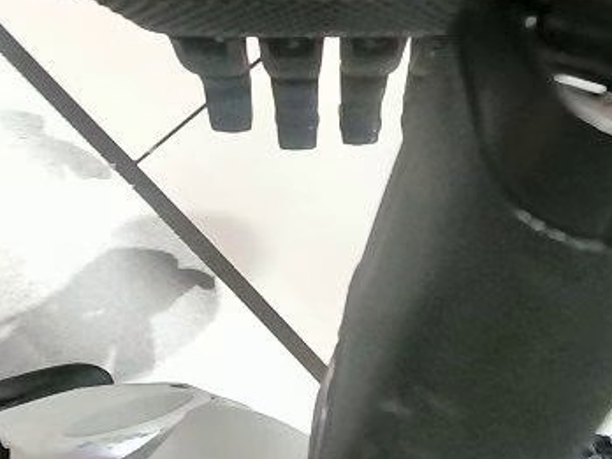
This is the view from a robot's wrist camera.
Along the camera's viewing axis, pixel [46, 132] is 66 cm out.
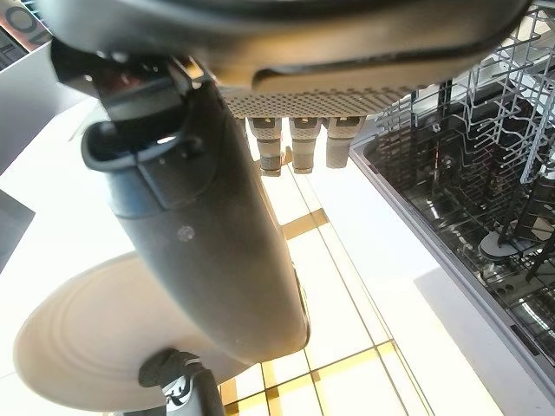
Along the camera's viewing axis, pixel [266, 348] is 9 cm out.
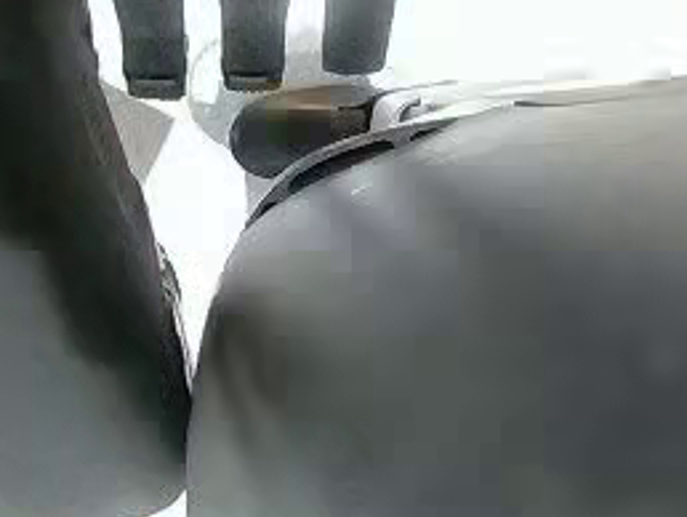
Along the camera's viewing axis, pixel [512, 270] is 8 cm out.
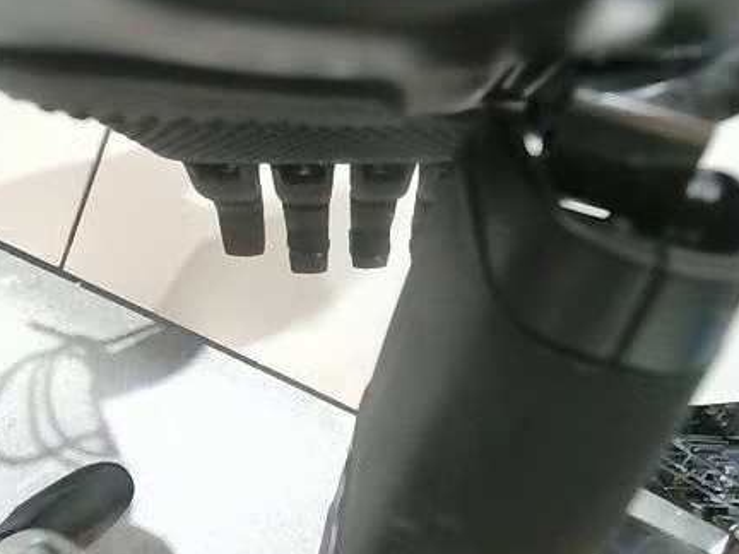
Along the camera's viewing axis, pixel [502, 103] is 6 cm out.
